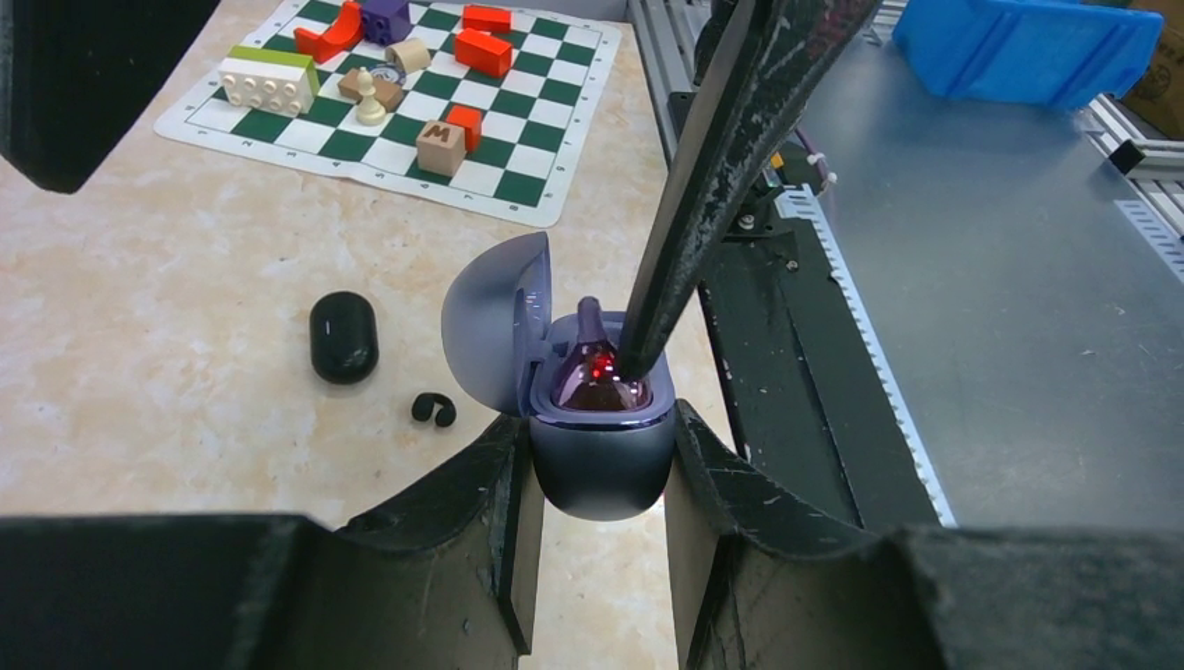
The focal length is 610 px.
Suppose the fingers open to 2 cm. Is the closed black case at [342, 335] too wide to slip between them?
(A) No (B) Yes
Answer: B
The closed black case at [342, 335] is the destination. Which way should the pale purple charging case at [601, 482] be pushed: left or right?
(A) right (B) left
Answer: B
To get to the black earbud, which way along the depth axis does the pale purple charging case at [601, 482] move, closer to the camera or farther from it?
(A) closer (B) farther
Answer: B
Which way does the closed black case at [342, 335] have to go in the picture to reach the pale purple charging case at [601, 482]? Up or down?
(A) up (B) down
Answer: B
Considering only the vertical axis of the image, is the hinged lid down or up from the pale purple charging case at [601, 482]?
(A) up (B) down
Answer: A
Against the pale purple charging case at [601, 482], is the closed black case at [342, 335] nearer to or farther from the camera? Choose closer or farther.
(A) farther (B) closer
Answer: A
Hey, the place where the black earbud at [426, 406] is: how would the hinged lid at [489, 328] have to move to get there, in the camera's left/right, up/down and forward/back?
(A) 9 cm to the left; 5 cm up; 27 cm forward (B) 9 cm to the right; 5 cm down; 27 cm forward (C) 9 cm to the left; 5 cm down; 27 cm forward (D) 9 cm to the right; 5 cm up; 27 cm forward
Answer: C
